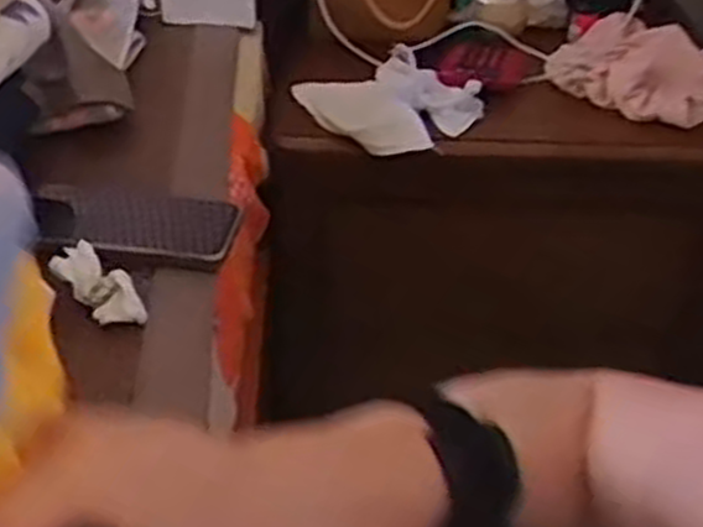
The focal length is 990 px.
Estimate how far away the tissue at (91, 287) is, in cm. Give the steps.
Edges: (66, 246), (138, 325)
Physical size ~ 6.9 cm
Apparent size = sqrt((138 - 66)**2 + (325 - 246)**2) = 107 px
Distance from the camera = focal length * physical size / apparent size = 990 * 6.9 / 107 = 63.8 cm
